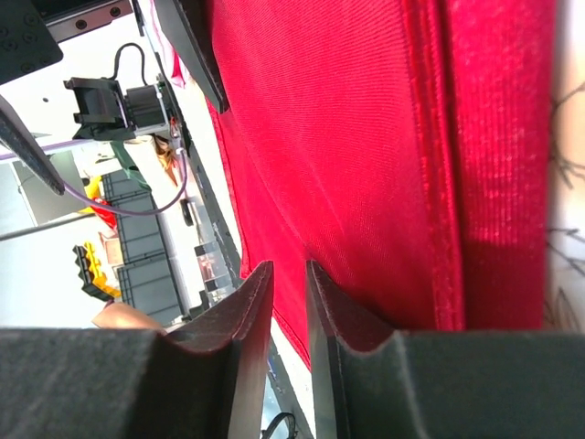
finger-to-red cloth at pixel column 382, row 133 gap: 0.082 metres
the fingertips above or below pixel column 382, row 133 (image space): below
